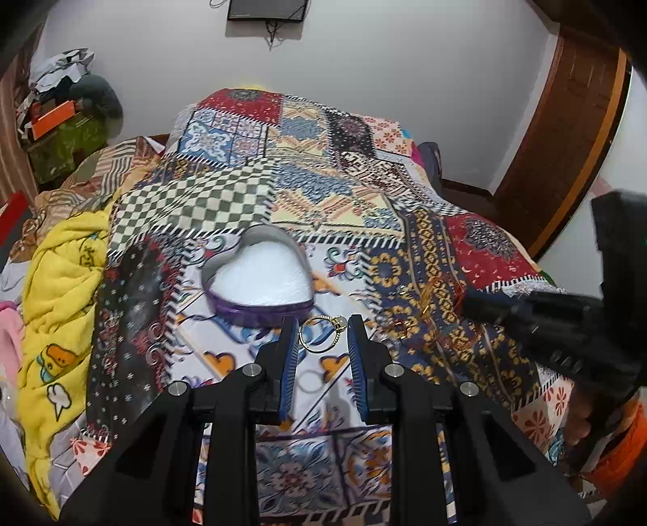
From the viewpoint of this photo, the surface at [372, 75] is 1.140 m away.
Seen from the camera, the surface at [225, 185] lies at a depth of 0.287 m.
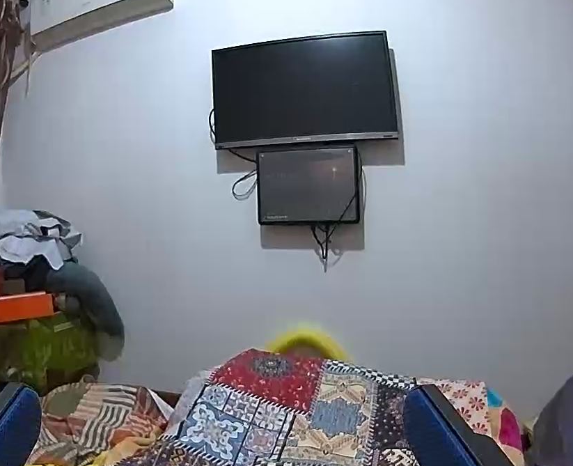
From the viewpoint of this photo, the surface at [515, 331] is 1.521 m away.
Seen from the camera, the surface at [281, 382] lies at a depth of 0.956 m.
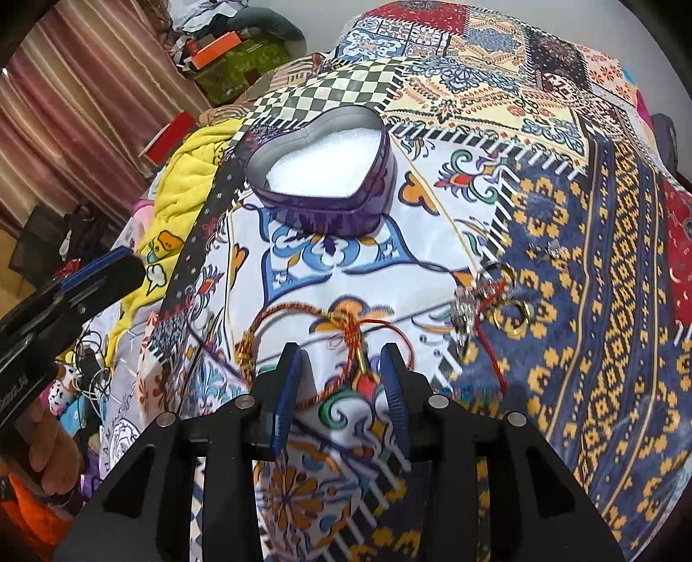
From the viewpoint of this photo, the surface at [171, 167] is 0.409 m away.
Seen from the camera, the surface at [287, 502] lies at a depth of 0.089 m.
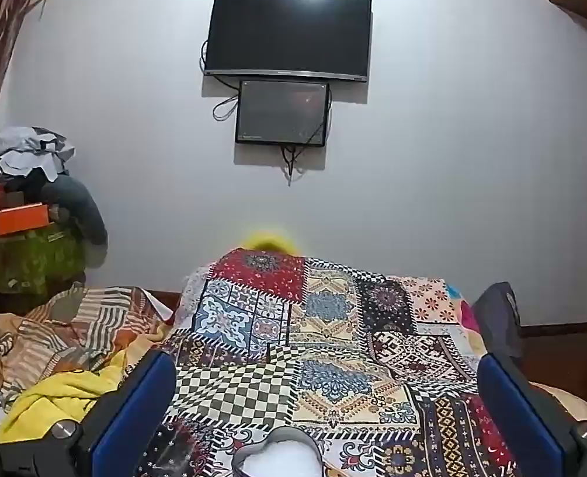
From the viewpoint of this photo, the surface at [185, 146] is 1.601 m away.
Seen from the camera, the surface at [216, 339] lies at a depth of 0.696 m.
